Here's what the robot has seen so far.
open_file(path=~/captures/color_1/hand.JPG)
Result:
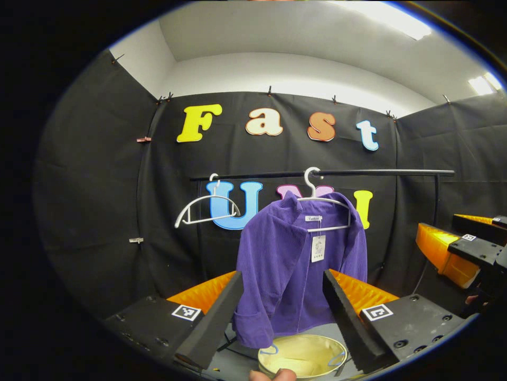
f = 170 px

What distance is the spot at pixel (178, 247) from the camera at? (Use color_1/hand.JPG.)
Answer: Around 99.6 cm.
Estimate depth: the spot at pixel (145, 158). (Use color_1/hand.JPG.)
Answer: Depth: 97.2 cm.
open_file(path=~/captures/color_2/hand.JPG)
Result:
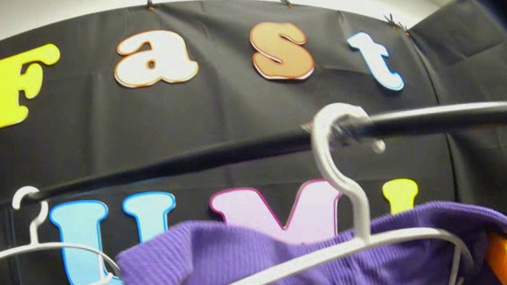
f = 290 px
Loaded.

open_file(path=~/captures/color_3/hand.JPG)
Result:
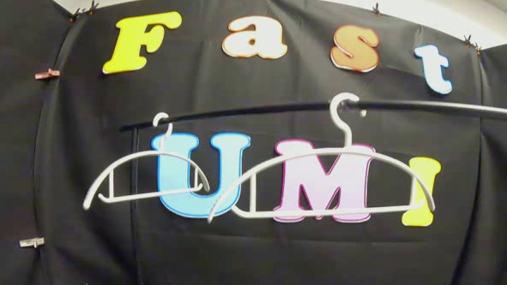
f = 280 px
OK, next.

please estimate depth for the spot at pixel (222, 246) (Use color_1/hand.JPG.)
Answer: Looks like 98.9 cm.
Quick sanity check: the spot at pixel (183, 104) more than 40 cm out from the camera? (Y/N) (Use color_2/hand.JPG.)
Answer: Y.
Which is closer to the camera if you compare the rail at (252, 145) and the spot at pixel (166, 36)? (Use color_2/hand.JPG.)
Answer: The closer one is the rail at (252, 145).
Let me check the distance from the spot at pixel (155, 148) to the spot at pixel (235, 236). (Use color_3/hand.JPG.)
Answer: My estimate is 44.2 cm.
